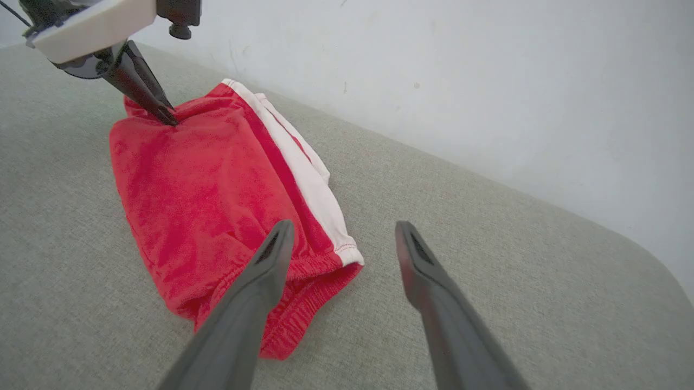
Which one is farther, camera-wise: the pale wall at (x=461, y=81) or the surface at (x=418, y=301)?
The pale wall at (x=461, y=81)
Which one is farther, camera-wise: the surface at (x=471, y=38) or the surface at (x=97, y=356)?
The surface at (x=471, y=38)
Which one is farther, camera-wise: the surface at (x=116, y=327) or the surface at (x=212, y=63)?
The surface at (x=212, y=63)
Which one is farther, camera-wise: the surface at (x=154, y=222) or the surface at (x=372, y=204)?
The surface at (x=372, y=204)
